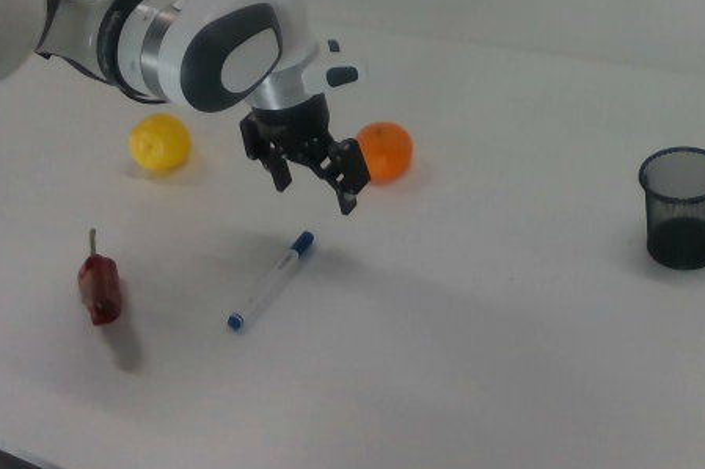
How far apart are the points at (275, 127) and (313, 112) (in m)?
0.041
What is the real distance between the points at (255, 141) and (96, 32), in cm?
25.8
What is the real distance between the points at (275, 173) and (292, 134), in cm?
12.3
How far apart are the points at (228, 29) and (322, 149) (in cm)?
22.0
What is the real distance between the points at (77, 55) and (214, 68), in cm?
13.2
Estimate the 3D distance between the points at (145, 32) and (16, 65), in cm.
18.5
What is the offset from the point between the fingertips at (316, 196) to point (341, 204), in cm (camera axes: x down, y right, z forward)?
0.5, 3.5, -3.8
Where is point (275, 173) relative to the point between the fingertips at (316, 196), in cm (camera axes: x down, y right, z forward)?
-2.7, -4.5, -0.7
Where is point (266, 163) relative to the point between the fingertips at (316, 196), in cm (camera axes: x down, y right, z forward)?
-3.9, -5.3, -1.7
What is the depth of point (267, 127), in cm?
97.1
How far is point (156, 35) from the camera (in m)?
0.814
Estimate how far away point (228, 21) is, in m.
0.824
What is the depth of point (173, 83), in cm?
81.0
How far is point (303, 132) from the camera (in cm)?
97.7
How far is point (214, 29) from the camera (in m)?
0.813
